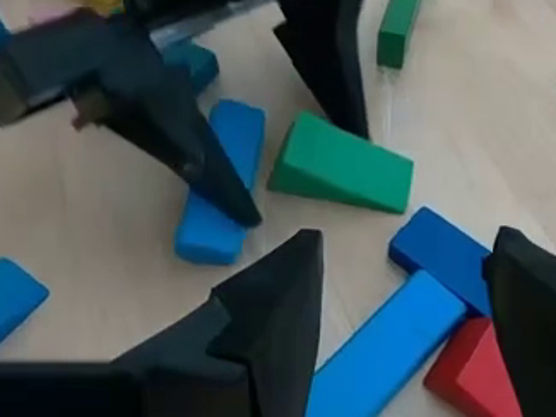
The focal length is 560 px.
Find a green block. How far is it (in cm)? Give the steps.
Pixel: (334, 168)
Edges: (282, 150), (411, 175)
Size in pixels = sqrt((411 - 282)^2 + (175 - 150)^2) = 131 px
Physical size ≈ 6.0 cm
Depth = focal length * physical size / size in pixels = 560 * 6.0 / 131 = 25.6 cm
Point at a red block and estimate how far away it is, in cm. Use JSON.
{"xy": [467, 380], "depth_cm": 18.5}
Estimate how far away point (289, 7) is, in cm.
26.4
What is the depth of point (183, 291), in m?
0.228
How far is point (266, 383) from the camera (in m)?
0.063
